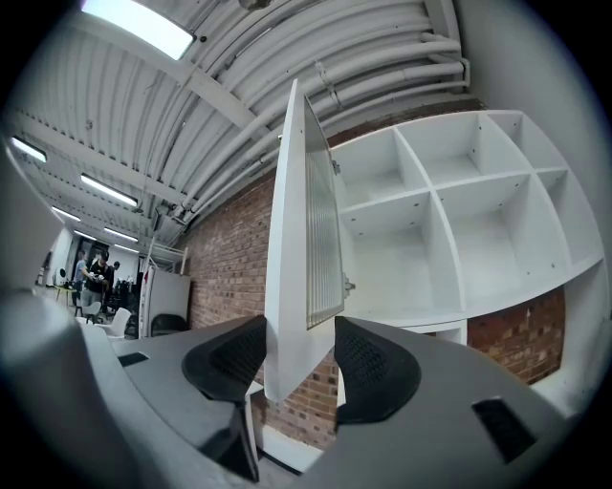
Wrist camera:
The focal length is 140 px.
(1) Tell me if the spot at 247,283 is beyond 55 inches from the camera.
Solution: No
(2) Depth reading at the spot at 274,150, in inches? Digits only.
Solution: 43.9
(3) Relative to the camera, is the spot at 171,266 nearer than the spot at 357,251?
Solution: No
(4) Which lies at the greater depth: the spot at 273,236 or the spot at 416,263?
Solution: spot at 416,263
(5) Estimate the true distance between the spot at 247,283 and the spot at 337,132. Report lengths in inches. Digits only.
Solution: 55.8
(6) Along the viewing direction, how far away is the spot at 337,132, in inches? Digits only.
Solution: 39.8
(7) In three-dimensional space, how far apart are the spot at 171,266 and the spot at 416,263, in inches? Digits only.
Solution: 153.2
